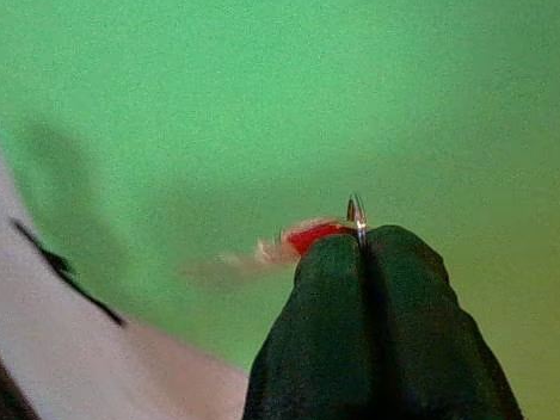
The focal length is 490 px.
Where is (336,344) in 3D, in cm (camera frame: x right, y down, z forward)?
(0.7, 1.7, 6.2)

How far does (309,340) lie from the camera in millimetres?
63

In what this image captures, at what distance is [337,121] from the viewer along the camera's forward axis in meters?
0.202

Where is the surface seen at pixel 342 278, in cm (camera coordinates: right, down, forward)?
(0.9, 1.0, 7.2)

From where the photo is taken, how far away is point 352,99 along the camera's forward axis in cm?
19.3

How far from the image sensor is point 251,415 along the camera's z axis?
0.062 m

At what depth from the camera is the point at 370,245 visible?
8.8 centimetres

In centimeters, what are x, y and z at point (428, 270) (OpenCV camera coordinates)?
(2.4, 1.0, 7.6)

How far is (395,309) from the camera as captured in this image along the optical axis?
0.067 meters

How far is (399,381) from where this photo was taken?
0.059 metres

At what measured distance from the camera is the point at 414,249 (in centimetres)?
8.3

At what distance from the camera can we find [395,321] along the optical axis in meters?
0.066
